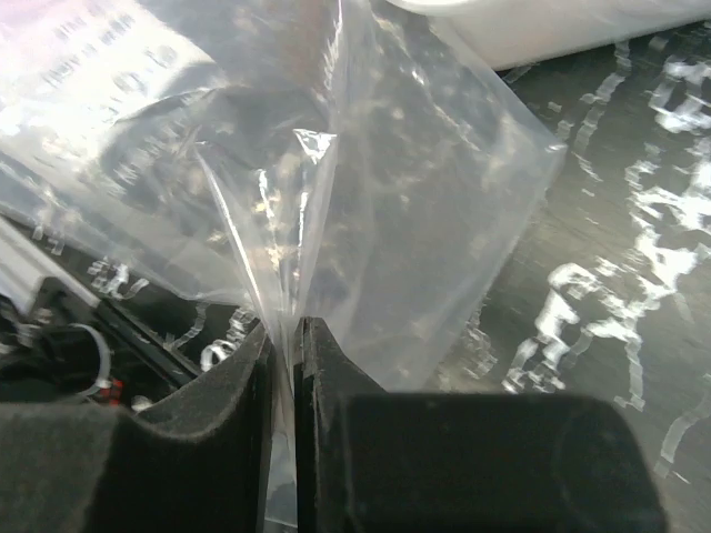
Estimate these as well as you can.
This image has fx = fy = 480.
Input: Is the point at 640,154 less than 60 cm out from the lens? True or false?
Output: true
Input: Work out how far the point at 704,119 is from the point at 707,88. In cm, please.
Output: roughly 1.8 cm
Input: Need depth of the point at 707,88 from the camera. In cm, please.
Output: roughly 29.3 cm
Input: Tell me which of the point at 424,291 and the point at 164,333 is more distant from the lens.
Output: the point at 164,333
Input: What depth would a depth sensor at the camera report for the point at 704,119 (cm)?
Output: roughly 29.3 cm
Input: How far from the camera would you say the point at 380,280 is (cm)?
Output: roughly 33.3 cm
